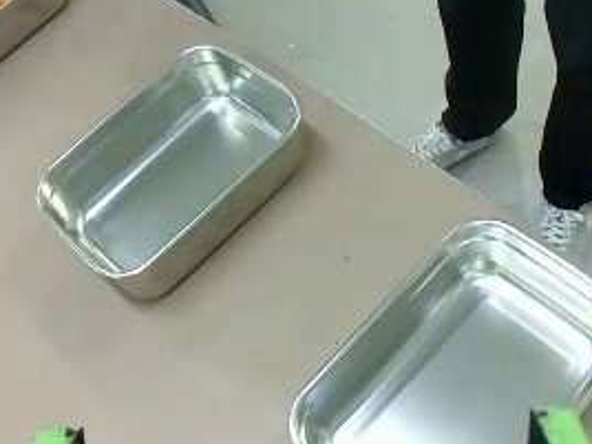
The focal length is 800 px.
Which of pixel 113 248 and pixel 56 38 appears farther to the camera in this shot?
pixel 56 38

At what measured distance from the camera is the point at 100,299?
22.31 inches

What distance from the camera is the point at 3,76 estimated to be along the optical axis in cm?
72.1

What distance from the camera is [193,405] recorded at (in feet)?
1.677

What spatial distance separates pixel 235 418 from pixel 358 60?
1.446m

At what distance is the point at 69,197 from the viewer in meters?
0.585

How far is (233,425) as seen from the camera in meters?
0.498

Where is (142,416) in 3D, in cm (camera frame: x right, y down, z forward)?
(-10.1, 12.9, 51.3)

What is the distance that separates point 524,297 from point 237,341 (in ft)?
0.624

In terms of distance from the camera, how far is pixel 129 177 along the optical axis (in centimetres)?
61.1

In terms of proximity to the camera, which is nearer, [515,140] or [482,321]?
[482,321]

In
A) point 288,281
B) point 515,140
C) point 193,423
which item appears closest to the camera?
point 193,423

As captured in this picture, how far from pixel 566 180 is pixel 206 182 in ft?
3.118

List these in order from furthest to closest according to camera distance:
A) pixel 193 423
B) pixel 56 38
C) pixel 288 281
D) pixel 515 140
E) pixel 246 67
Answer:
pixel 515 140 → pixel 56 38 → pixel 246 67 → pixel 288 281 → pixel 193 423

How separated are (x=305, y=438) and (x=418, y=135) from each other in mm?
1313

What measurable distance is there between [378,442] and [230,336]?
125 mm

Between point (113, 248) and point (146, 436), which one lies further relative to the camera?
point (113, 248)

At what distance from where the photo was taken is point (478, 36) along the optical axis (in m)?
1.286

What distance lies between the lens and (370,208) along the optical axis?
560 millimetres

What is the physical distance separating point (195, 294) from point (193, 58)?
181 mm

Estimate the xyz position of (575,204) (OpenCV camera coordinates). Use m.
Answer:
(0.521, -0.033, 1.429)

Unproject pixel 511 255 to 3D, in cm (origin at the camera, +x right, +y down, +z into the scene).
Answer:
(13.1, 2.0, 47.6)

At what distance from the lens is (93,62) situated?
69.9cm
